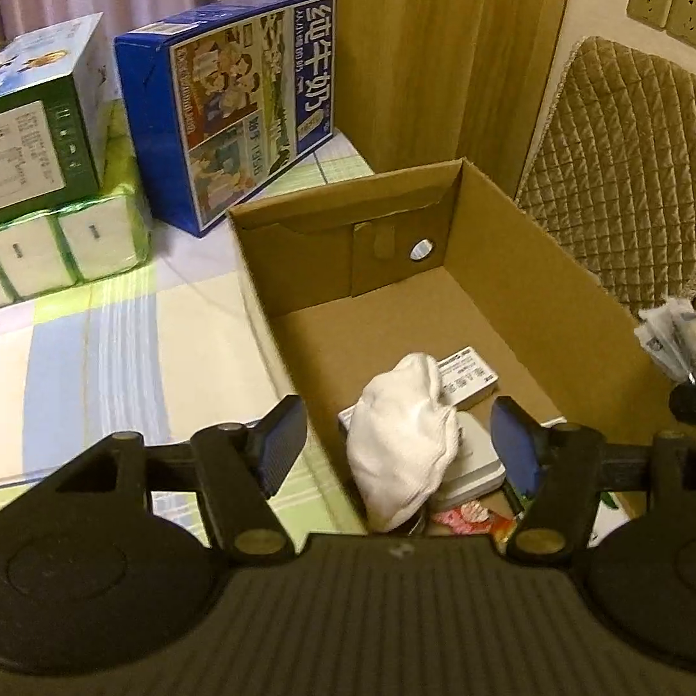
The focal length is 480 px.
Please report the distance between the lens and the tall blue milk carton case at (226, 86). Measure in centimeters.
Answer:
43.4
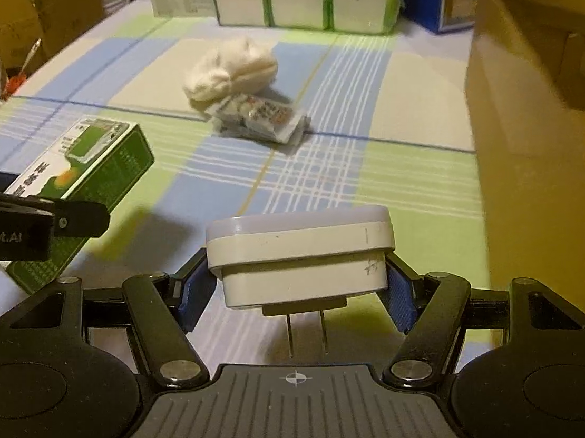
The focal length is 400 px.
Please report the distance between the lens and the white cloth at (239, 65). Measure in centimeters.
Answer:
35.3
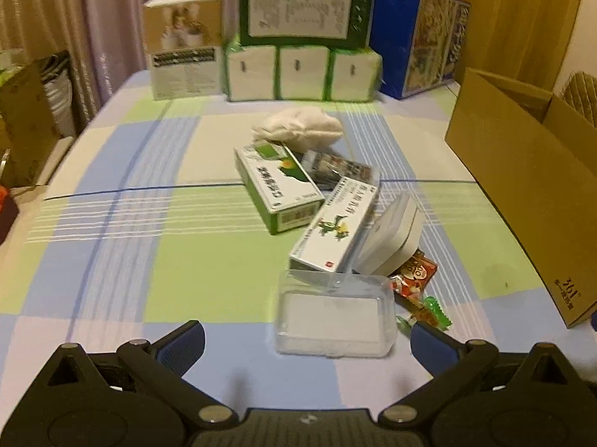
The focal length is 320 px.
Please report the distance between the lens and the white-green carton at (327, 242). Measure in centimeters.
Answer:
25.9
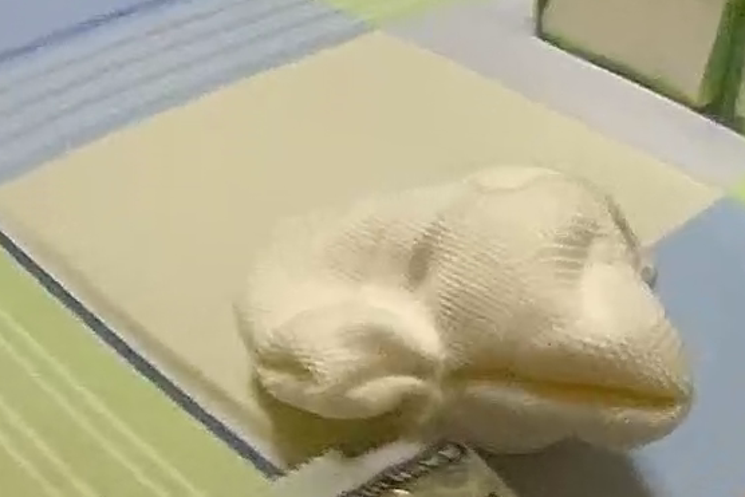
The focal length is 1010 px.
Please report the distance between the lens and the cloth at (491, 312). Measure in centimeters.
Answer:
18.1
